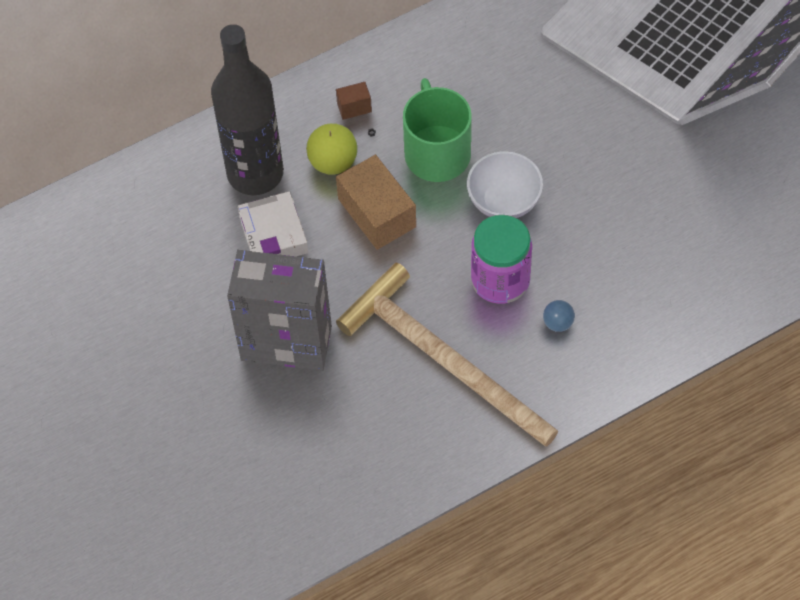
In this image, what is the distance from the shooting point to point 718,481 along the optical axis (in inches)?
134.73

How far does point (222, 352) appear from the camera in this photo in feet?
8.258

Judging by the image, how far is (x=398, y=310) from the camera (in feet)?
8.240

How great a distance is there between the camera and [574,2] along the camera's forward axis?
274.9 centimetres

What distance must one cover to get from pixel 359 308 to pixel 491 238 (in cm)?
19.0

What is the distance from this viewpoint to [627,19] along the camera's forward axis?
8.966 ft

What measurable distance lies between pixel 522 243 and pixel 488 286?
0.256 ft

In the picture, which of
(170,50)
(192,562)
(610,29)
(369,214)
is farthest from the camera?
(170,50)

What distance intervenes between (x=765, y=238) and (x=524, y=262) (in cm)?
33.5

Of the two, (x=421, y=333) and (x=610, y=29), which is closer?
(x=421, y=333)

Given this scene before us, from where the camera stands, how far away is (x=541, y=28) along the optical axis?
107.52 inches

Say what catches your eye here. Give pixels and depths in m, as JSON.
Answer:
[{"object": "jar", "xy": [501, 259], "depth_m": 2.450}, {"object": "ball", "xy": [558, 315], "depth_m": 2.487}]

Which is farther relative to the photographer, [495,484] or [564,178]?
[564,178]

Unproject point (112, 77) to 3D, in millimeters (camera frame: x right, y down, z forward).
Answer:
(-413, -320, 2887)

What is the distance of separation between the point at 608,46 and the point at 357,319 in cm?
53.6

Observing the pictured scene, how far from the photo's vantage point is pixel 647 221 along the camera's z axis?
2593 millimetres

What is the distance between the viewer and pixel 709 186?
261.6 centimetres

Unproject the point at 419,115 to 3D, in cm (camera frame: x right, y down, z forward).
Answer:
(2.6, -24.2, 263.2)
